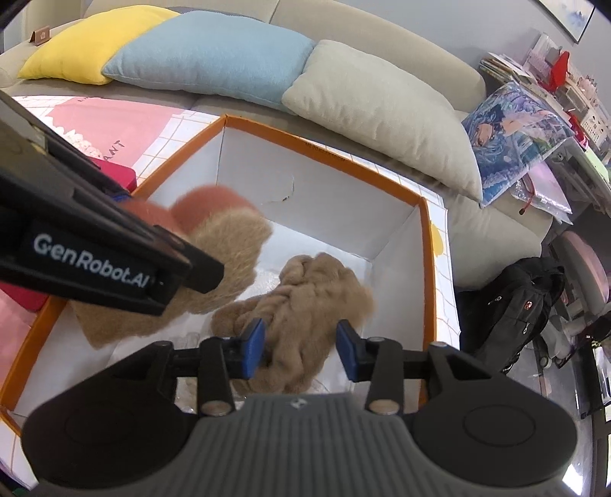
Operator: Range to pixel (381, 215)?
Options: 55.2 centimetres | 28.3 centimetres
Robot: 28.3 centimetres
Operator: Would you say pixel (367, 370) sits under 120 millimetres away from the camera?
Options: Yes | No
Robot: Yes
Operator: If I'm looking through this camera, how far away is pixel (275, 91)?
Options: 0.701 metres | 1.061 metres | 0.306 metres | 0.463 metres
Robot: 0.463 metres
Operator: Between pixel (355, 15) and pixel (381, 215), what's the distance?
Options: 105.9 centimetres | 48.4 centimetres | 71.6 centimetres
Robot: 105.9 centimetres
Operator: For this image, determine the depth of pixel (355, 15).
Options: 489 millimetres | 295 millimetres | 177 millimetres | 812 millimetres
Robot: 812 millimetres
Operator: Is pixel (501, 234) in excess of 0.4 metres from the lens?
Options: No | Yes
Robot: Yes
